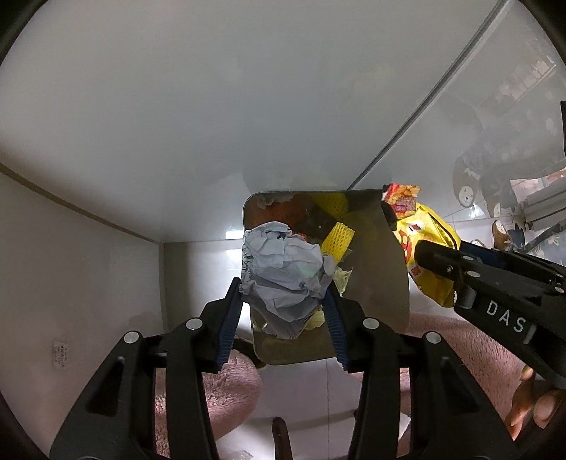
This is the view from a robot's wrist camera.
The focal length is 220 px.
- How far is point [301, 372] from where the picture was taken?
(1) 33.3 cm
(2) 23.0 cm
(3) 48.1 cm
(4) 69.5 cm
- 3
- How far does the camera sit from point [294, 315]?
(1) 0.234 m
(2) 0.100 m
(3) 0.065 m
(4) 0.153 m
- 2
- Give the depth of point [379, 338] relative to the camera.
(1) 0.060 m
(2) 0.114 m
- 1
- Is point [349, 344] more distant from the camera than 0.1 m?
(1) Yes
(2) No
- 2
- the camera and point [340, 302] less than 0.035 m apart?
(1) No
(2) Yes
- 1
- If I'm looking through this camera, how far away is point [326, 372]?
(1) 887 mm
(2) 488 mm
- 2
